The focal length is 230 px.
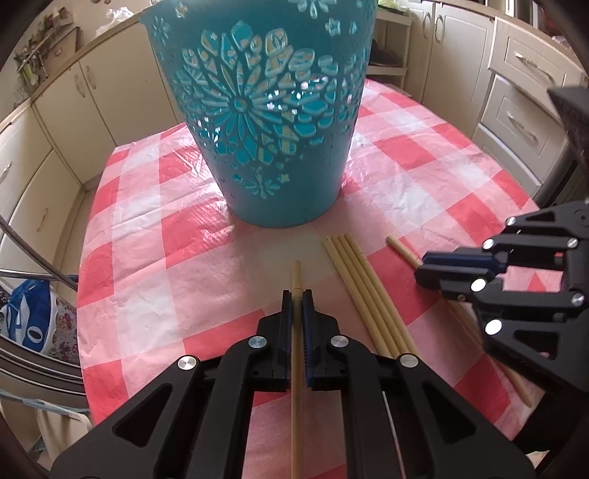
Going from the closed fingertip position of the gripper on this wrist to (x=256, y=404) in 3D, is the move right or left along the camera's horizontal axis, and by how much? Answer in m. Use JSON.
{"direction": "left", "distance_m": 0.020}

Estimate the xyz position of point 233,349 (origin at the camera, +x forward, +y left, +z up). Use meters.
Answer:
(0.074, 0.022, -0.040)

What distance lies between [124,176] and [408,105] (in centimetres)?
42.0

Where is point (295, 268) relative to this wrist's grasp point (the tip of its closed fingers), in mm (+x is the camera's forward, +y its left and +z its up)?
(16, -2, 16)

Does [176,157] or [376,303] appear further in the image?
[176,157]

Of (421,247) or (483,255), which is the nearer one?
(483,255)

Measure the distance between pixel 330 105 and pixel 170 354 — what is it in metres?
0.168

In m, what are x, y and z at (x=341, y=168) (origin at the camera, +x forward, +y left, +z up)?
(0.148, -0.033, 0.049)

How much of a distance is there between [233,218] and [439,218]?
0.567 feet

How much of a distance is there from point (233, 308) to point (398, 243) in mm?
122

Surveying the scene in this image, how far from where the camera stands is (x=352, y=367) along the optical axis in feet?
0.211

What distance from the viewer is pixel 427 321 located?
12.1 centimetres

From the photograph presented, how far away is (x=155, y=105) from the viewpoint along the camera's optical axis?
79.3 centimetres

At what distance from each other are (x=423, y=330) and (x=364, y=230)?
0.083 metres

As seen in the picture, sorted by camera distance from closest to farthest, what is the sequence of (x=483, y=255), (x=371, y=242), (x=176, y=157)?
(x=483, y=255)
(x=371, y=242)
(x=176, y=157)

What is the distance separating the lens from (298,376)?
10.8cm

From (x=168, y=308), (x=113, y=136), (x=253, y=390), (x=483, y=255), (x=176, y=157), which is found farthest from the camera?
(x=113, y=136)

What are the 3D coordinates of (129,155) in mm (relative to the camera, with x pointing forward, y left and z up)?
(254, 241, 124)

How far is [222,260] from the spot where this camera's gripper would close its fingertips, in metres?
0.059

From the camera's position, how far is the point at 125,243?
6.54 inches

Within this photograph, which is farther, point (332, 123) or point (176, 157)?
point (176, 157)

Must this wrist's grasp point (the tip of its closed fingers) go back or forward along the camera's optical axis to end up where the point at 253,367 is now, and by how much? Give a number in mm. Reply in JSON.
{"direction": "back", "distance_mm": 61}

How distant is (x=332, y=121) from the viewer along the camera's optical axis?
0.101m

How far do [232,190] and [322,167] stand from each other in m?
0.060

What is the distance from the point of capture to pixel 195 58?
0.064 metres

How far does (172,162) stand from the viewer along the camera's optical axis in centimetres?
22.8

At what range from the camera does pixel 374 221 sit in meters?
0.167
